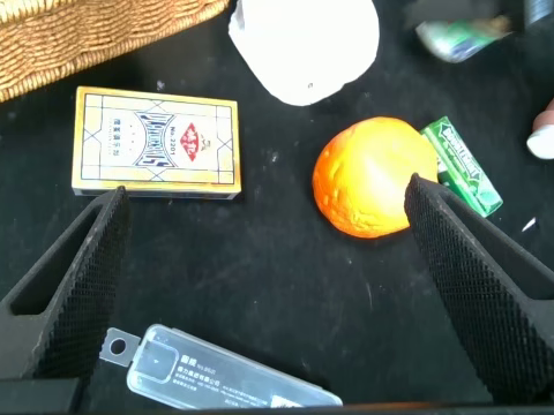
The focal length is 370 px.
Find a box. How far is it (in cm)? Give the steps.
Position in the image: (156, 140)
Endpoints: (74, 140), (238, 145)
Span in the image = sqrt((238 - 74)^2 + (145 - 140)^2) = 164 px
Actual span: about 9.4 cm
Depth = focal length * actual span / span in the image = 370 * 9.4 / 164 = 21.2 cm
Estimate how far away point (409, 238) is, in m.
0.269
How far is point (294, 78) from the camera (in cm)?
24.9
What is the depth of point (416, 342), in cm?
25.1
